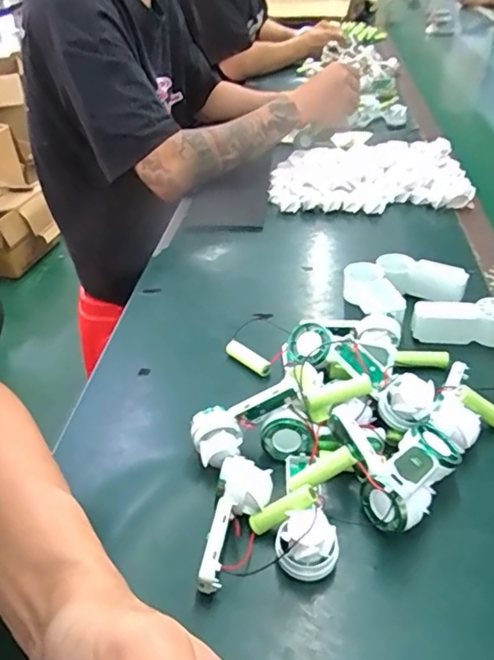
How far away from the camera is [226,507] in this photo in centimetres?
36.7

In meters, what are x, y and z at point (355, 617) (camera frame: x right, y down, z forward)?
(0.068, 0.180, 0.337)

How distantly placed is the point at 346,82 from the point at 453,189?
29.2cm

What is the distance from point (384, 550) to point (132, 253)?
2.883ft

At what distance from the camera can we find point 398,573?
35.9 centimetres

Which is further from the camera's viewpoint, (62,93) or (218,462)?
(62,93)

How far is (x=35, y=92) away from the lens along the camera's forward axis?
3.186 ft

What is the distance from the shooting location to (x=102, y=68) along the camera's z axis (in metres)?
0.851

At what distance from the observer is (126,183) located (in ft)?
3.459

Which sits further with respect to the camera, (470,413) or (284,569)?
(470,413)

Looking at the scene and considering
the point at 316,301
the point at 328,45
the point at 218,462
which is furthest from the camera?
the point at 328,45

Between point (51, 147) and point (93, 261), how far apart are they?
0.237 m

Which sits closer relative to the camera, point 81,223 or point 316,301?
point 316,301

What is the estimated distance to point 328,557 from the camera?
0.348 m

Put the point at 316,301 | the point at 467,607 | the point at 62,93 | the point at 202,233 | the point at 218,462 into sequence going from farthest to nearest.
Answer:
the point at 62,93, the point at 202,233, the point at 316,301, the point at 218,462, the point at 467,607

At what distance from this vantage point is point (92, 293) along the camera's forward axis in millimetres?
1226

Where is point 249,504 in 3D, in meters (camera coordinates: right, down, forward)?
(0.002, 0.124, 0.383)

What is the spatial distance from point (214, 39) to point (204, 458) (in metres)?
1.635

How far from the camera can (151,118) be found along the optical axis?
873 millimetres

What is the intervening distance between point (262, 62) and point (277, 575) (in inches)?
75.86

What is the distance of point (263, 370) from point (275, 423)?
0.102 meters

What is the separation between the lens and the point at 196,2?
1.683 m

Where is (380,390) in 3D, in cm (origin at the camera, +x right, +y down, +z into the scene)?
(10.8, 4.9, 44.7)
